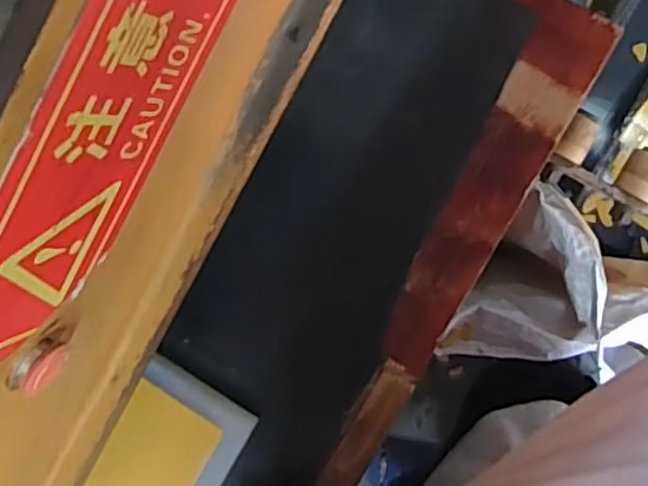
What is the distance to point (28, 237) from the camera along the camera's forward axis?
36.6 centimetres

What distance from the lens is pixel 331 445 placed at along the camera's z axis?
25.67 inches

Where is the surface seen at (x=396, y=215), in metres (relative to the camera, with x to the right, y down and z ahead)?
(0.067, -0.027, 0.624)

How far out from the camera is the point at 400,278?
625mm

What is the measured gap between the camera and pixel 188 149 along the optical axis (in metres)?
0.494

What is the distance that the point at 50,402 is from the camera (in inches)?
21.25

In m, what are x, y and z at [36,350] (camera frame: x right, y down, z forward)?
(-0.179, 0.065, 0.454)

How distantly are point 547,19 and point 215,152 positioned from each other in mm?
298

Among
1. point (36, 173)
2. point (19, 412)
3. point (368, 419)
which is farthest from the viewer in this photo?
point (368, 419)

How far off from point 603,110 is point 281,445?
2.717 feet

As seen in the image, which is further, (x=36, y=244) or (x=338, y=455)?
(x=338, y=455)

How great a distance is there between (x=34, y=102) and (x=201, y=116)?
18.5 cm

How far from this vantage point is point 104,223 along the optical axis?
0.434 meters

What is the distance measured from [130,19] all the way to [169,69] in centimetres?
6.4

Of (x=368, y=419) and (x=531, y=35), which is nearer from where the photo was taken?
(x=531, y=35)

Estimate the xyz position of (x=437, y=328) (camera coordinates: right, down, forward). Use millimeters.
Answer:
(104, 76, 628)

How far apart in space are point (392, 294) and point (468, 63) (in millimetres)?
219

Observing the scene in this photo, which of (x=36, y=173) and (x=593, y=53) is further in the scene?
(x=593, y=53)

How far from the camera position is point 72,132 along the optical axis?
13.59 inches

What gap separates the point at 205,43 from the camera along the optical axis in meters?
0.415

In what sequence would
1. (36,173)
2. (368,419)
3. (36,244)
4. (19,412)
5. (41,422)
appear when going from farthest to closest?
(368,419)
(41,422)
(19,412)
(36,244)
(36,173)

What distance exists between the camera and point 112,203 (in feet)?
1.406

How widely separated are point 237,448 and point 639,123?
31.22 inches
